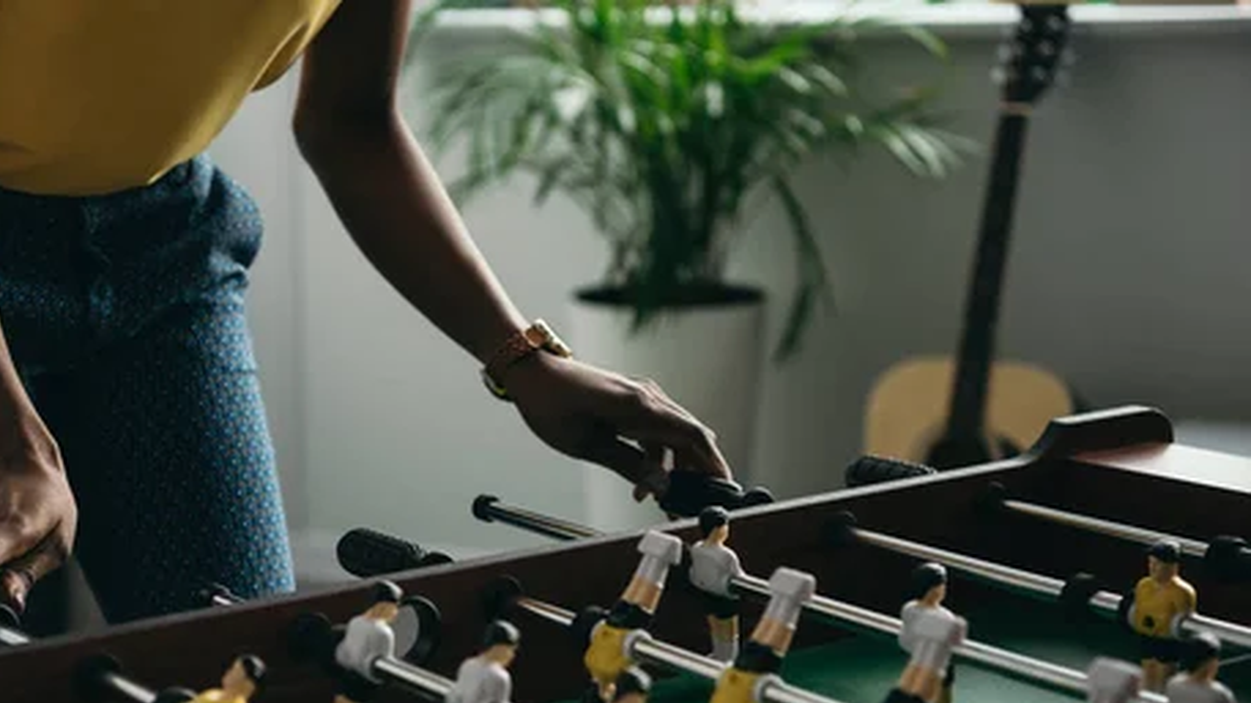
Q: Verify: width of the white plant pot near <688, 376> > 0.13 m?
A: yes
